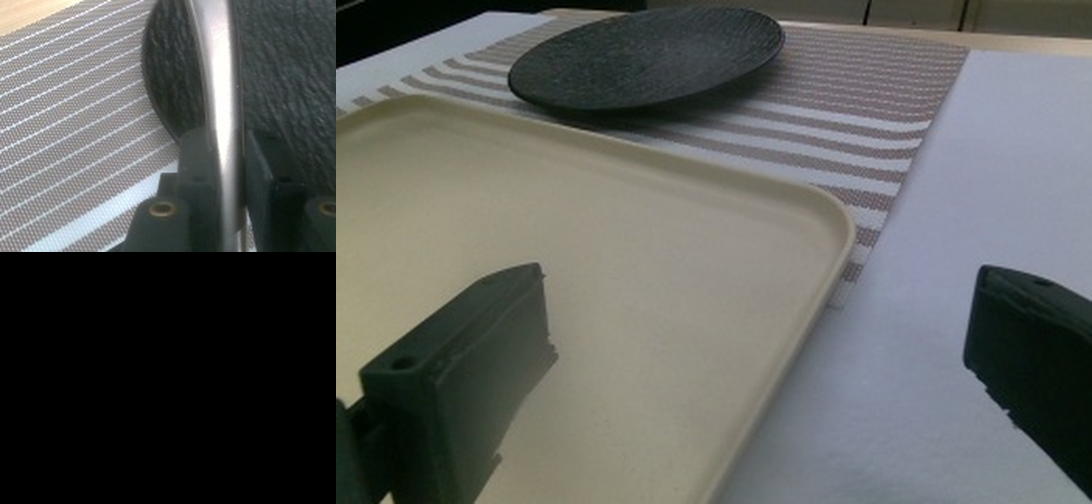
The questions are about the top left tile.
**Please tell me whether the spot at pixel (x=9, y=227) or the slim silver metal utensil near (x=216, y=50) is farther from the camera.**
the spot at pixel (x=9, y=227)

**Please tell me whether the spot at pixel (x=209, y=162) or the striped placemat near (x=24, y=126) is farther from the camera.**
the striped placemat near (x=24, y=126)

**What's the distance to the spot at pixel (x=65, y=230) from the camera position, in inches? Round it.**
approx. 7 inches

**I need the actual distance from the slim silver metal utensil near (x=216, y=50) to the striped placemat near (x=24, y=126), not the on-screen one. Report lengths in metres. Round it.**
approx. 0.17 metres

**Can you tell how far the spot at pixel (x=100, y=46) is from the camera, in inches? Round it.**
approx. 10 inches

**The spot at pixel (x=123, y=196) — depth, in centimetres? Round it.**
approx. 20 centimetres

